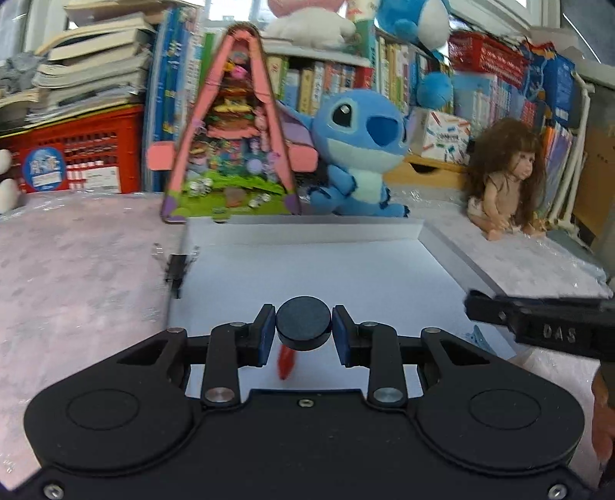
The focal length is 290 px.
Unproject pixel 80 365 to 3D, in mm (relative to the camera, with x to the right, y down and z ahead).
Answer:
(-161, 88, 144)

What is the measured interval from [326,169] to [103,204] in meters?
0.33

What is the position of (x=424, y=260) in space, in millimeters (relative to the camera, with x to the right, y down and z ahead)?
(146, 23, 333)

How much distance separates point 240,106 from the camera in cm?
31.0

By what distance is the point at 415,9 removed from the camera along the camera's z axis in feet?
1.26

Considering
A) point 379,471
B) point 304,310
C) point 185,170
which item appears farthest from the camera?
point 185,170

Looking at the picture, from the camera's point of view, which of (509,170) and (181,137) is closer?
(181,137)

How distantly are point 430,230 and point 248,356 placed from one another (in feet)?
1.08

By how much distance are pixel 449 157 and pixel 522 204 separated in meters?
0.19

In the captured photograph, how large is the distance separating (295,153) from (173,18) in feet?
0.93

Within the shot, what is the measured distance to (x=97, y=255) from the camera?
249 millimetres

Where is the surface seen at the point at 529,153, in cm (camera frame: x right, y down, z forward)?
(43.4, -17.3, 41.0)

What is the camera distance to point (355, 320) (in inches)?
9.29

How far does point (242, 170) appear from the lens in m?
0.34

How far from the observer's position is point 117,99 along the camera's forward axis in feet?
0.96

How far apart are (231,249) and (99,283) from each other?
0.469 ft

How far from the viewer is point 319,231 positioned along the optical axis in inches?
12.94

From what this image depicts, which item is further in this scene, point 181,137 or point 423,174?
point 423,174

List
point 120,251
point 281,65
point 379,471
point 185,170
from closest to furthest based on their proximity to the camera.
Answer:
1. point 379,471
2. point 120,251
3. point 185,170
4. point 281,65

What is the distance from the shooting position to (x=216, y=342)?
0.08m

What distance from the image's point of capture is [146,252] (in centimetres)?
27.0

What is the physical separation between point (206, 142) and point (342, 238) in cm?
20.2

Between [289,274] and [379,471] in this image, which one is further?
[289,274]
